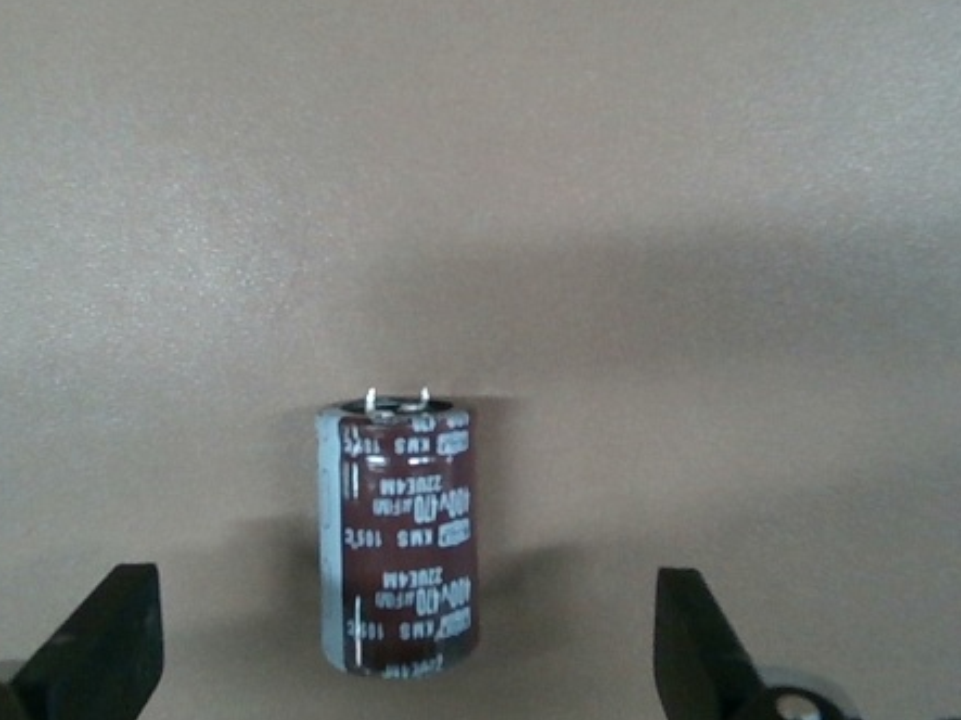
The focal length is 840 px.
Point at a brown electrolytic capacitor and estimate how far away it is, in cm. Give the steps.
Pixel: (404, 534)
Endpoints: (320, 536), (476, 532)
Size in pixels = √((476 − 320)² + (536 − 532)²) = 156 px
True size ≈ 2.8 cm
Depth = focal length × true size / size in pixels = 840 × 2.8 / 156 = 15.1 cm
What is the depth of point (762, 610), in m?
0.17
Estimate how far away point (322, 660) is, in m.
0.18
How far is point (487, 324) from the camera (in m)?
0.17
